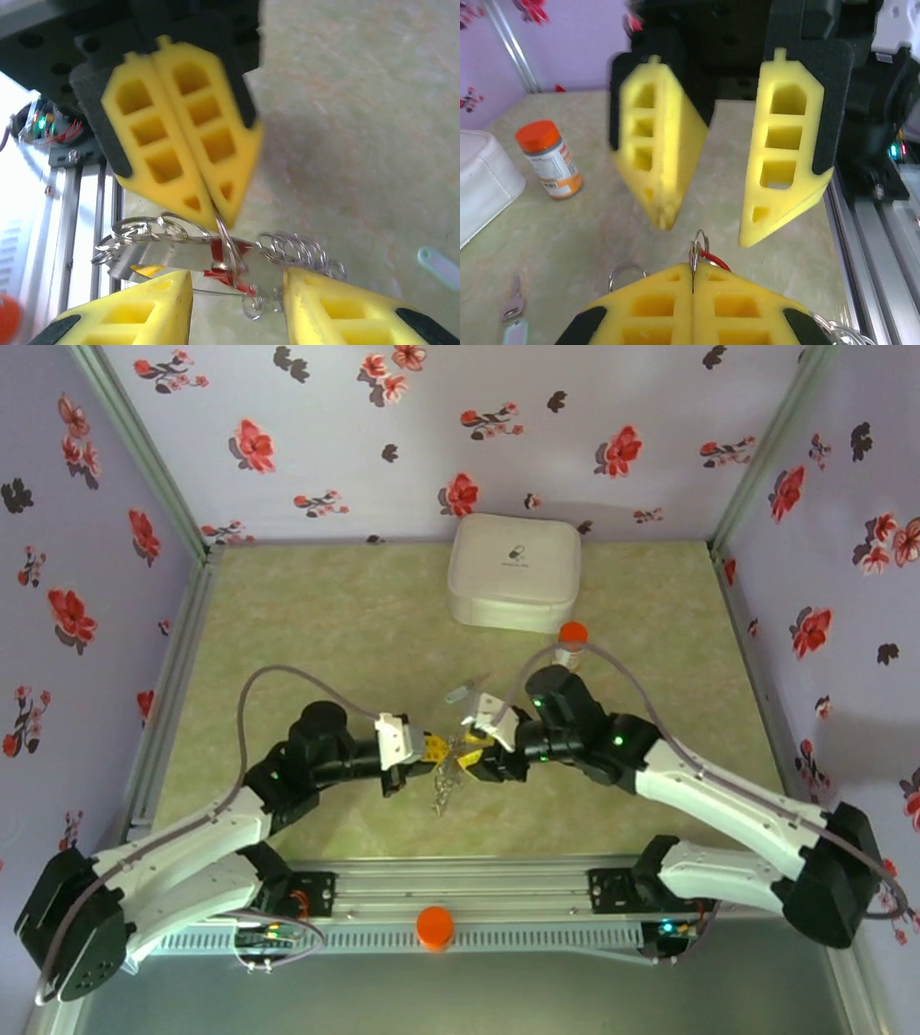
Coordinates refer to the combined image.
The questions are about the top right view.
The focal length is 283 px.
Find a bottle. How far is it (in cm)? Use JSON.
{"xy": [553, 172], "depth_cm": 38.9}
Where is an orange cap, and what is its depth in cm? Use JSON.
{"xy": [538, 135], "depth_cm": 36.1}
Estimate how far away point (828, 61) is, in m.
0.08
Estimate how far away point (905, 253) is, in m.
0.29
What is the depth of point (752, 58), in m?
0.12
